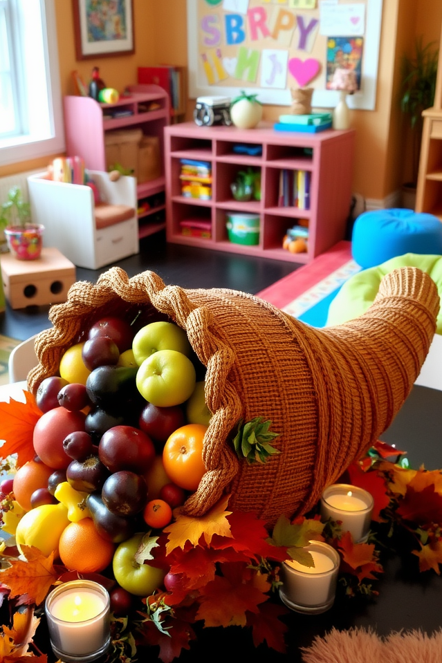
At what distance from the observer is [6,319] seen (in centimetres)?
384

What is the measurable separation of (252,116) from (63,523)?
4.24m

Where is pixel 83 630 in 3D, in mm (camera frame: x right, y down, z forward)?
(-147, 321, 840)

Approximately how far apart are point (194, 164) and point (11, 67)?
47.6 inches

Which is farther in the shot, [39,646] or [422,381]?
[422,381]

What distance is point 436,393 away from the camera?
4.94 ft

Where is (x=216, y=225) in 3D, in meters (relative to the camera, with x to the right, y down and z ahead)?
(-0.03, -0.65, 4.93)

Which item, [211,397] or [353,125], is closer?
[211,397]

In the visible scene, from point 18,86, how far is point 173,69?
3.71 feet

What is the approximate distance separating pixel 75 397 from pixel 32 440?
127mm

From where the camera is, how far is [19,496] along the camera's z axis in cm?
100

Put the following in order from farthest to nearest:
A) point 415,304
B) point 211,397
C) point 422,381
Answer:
1. point 422,381
2. point 415,304
3. point 211,397

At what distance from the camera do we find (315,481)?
0.93 metres

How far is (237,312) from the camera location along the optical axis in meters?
0.91

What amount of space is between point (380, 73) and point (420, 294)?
4.07 meters

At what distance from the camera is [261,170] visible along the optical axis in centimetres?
472

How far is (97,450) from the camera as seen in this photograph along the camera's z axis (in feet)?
2.94

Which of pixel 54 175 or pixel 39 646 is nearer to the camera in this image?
pixel 39 646

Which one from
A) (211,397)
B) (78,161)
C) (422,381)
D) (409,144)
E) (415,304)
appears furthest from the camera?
(409,144)

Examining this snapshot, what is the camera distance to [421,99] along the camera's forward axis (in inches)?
195

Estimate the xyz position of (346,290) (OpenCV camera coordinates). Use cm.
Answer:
(42, -13, 268)

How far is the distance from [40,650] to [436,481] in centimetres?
59

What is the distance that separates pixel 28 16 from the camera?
180 inches
